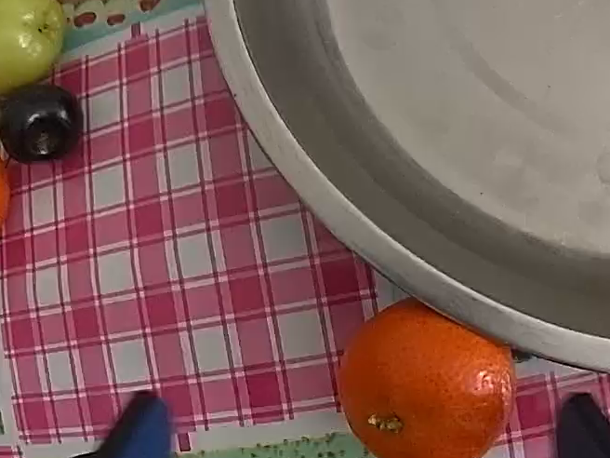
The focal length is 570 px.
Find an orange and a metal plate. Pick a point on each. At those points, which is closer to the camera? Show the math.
Orange: at (425, 387), depth ≈ 11.1 cm
Metal plate: at (559, 21), depth ≈ 15.5 cm
Depths: 11.1 < 15.5
Closer: orange
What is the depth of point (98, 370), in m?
0.156
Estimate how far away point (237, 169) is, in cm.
15.8
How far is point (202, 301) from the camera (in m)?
0.156
